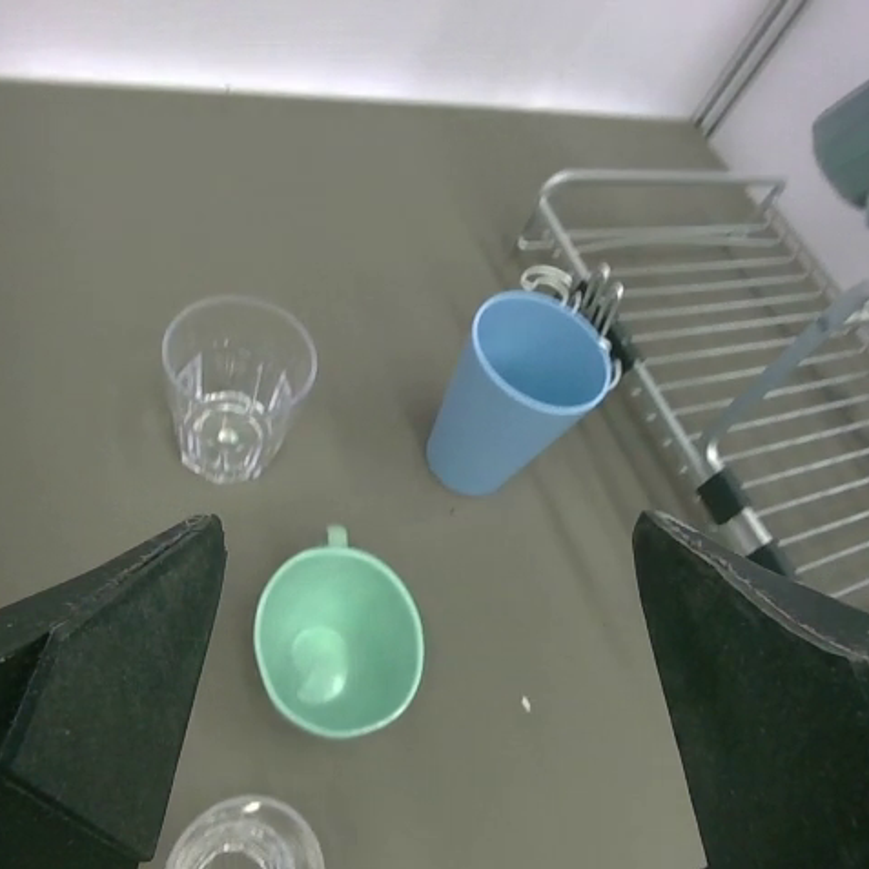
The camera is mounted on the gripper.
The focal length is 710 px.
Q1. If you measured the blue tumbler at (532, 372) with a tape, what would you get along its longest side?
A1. 135 millimeters

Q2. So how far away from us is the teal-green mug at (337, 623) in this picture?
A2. 405 millimeters

